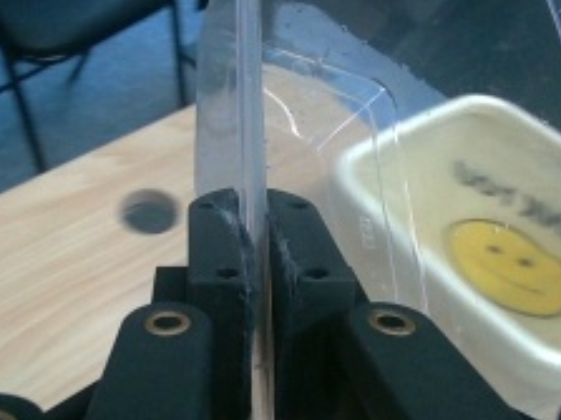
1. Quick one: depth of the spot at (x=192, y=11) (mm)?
1772 mm.
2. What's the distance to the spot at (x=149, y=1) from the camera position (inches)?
Its depth is about 39.6 in.
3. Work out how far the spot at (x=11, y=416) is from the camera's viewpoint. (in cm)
Its depth is about 5.5 cm.
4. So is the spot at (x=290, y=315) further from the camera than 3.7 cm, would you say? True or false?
true
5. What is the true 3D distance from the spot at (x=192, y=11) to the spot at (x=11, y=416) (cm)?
Around 186.2 cm, point to point.
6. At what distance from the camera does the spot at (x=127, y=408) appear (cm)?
Close to 5.7 cm.
